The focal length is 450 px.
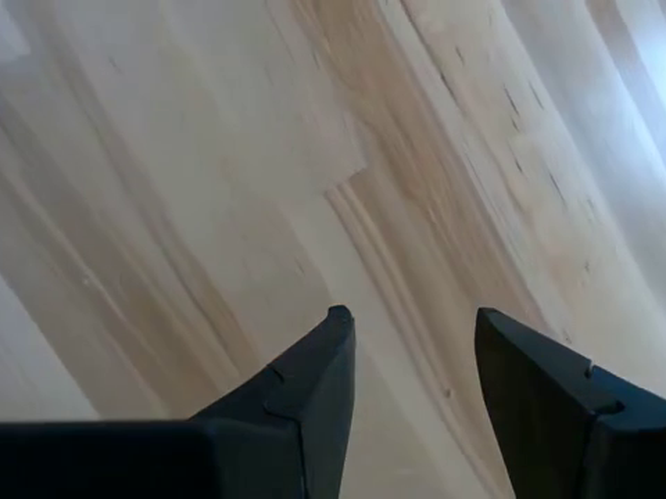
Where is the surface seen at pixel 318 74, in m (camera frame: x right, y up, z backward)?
(-0.005, 0.069, -0.179)

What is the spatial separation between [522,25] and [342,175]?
4.47 inches

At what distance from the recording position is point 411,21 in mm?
188

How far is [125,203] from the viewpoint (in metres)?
0.164

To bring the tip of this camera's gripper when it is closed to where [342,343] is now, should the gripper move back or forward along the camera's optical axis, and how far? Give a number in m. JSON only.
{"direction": "back", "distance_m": 0.025}

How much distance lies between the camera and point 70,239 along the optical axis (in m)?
0.160

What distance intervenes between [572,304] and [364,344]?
10.0 centimetres

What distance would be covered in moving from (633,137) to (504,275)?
0.332 feet

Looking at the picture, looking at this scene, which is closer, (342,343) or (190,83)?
(342,343)

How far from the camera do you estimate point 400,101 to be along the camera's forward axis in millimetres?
185

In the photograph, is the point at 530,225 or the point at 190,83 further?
the point at 530,225

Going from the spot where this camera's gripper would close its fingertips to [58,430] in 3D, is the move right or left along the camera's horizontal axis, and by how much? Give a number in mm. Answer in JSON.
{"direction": "left", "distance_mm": 43}

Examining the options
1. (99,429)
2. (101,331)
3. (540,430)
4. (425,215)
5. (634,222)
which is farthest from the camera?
(634,222)

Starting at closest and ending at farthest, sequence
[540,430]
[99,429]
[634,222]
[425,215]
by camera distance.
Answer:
[99,429] < [540,430] < [425,215] < [634,222]

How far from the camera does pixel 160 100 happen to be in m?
0.168

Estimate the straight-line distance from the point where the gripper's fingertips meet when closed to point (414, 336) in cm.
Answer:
7.6

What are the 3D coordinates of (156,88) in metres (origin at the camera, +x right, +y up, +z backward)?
(-0.063, 0.058, -0.168)

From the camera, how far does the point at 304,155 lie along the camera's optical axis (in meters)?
0.176

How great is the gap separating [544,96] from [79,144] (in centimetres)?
19.1

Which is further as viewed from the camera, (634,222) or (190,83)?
(634,222)

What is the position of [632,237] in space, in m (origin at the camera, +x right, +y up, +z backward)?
(0.146, 0.006, -0.204)

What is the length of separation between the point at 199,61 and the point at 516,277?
15.5 centimetres

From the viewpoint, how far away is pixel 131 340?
162mm

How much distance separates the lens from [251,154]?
0.173 metres

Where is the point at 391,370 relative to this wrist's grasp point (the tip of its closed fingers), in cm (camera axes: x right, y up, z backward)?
(0.2, -3.0, -7.1)

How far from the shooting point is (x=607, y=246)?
0.201m

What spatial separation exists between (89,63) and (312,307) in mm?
116
